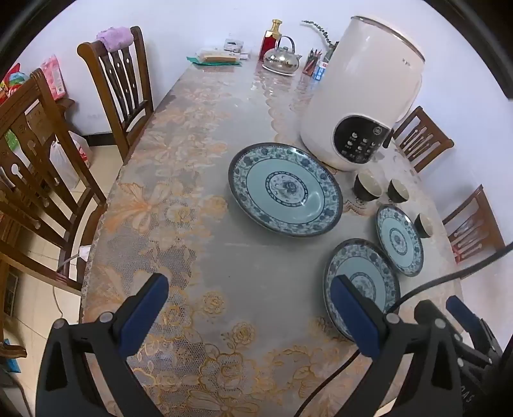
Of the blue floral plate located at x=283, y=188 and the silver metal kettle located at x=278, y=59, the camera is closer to the blue floral plate.
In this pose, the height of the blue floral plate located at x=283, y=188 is 1.6 cm.
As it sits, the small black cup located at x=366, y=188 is 3.3 cm tall.
